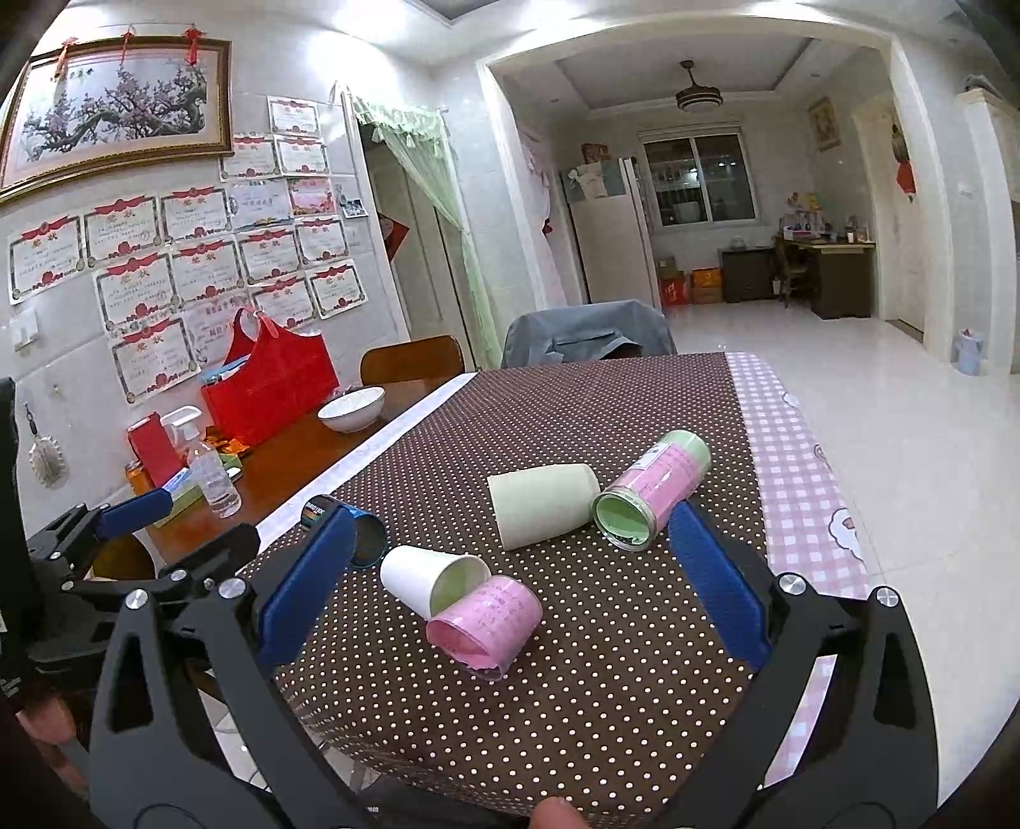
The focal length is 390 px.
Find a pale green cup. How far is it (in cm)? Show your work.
Location: (542, 503)
Opposite edges: (539, 467), (555, 538)
Size in the image = √((555 − 539)² + (538 − 467)²) = 73 px
Actual size ≈ 7.3 cm
Depth = focal length × actual size / size in the image = 390 × 7.3 / 73 = 39.0 cm
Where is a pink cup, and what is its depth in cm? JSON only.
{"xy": [487, 622], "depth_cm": 22.9}
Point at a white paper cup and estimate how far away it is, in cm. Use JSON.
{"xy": [427, 577], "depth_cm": 28.1}
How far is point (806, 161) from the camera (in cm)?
319.1
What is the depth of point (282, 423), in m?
0.986
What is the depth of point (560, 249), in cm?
313.1
